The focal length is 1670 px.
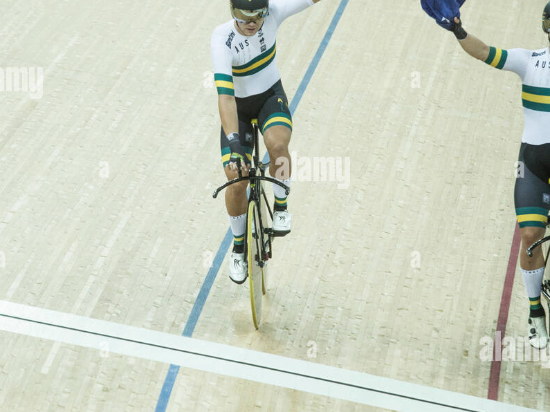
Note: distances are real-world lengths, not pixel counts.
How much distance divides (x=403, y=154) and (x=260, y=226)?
8.48 ft

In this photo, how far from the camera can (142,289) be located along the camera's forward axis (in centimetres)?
936

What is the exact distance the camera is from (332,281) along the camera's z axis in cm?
954

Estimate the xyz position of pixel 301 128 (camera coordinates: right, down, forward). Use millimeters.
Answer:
(179, -527, 11412)

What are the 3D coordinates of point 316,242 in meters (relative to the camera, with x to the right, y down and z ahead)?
(0.25, 0.22, 9.96)

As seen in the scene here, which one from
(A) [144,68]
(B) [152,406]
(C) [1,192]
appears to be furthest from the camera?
(A) [144,68]

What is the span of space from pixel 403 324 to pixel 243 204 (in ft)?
3.82

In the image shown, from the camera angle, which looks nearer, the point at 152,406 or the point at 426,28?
the point at 152,406

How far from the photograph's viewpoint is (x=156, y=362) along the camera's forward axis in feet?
28.3

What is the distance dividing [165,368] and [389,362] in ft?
3.84

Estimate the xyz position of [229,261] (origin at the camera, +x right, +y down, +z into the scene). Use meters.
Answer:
(-0.26, 0.32, 9.63)

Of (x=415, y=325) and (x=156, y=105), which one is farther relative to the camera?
(x=156, y=105)

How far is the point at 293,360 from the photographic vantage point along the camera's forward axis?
8.70m

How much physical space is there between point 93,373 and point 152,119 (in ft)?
10.9

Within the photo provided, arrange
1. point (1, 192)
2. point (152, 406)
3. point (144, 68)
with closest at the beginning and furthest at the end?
1. point (152, 406)
2. point (1, 192)
3. point (144, 68)

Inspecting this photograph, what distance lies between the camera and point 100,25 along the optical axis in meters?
13.0

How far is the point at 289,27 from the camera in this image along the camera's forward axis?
13287 mm

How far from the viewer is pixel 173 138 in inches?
441

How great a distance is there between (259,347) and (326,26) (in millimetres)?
5024

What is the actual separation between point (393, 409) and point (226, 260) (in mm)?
1869

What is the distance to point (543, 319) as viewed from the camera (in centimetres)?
868

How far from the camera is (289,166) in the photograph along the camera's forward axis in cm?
849

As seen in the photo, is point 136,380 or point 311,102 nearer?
point 136,380
